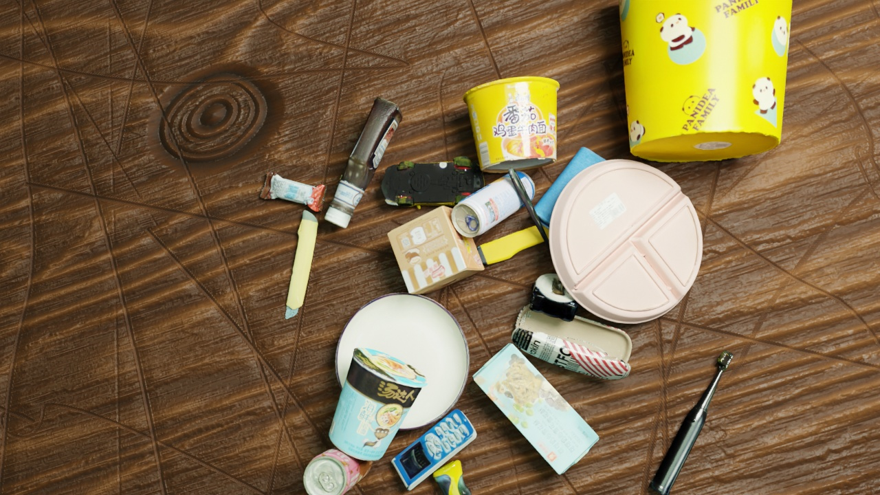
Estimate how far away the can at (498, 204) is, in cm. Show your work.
Endpoints: (454, 227), (532, 179)
Actual size ≈ 12.7 cm
Size in pixels = √((532 − 454)² + (227 − 179)²) = 92 px
Focal length ≈ 630 px
Distance = focal length × actual size ÷ size in pixels = 630 × 12.7 ÷ 92 = 87.0 cm
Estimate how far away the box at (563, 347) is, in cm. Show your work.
Endpoints: (512, 331), (630, 366)
Actual size ≈ 17.1 cm
Size in pixels = √((630 − 512)² + (366 − 331)²) = 123 px
Distance = focal length × actual size ÷ size in pixels = 630 × 17.1 ÷ 123 = 87.6 cm
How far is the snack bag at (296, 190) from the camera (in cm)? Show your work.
Endpoints: (264, 185), (323, 199)
Actual size ≈ 9.4 cm
Size in pixels = √((323 − 264)² + (199 − 185)²) = 61 px
Distance = focal length × actual size ÷ size in pixels = 630 × 9.4 ÷ 61 = 97.1 cm
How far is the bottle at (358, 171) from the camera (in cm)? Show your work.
Endpoints: (391, 102), (336, 225)
Actual size ≈ 20.0 cm
Size in pixels = √((391 − 336)² + (225 − 102)²) = 135 px
Distance = focal length × actual size ÷ size in pixels = 630 × 20.0 ÷ 135 = 93.3 cm
